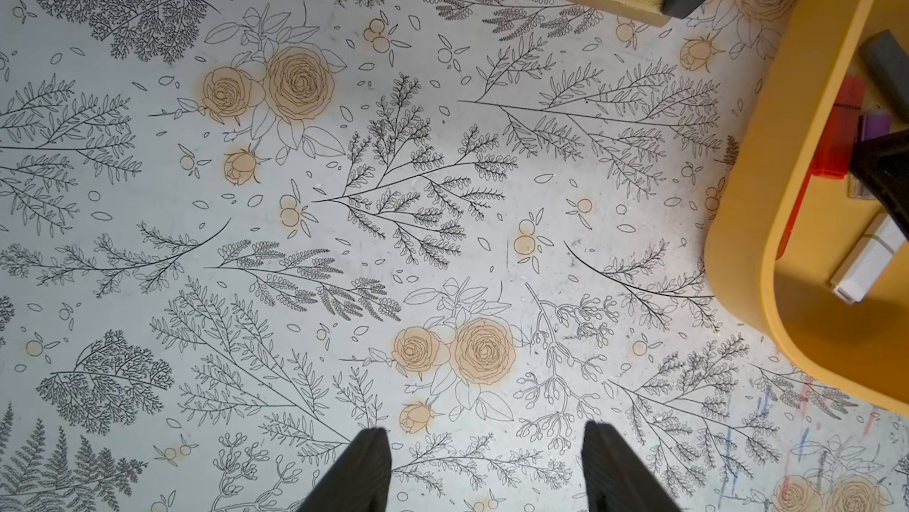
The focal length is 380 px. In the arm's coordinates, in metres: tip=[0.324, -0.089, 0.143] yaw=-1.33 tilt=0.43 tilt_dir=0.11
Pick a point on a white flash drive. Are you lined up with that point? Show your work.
White flash drive: at (881, 241)
Spot straight below the gripper: (465, 304)
Gap right in the picture: about 0.244 m
Gap up in the picture: about 0.035 m
Picture right, in the arm's axes = (cos(yaw), sin(yaw)) = (cos(-1.33), sin(-1.33)) = (0.238, -0.971)
Picture up, in the arm's axes = (-sin(yaw), cos(yaw)) = (0.971, 0.238)
Move = gap right * picture right + gap up * picture up = 0.244 * (0.238, -0.971) + 0.035 * (0.971, 0.238) = (0.092, -0.229) m
Target = tip + move = (0.324, -0.089) + (0.092, -0.229) = (0.416, -0.318) m
Length of the move = sqrt(0.092^2 + (-0.229)^2) = 0.247 m
Lined up (within 0.02 m)? 0.247 >= 0.02, so no
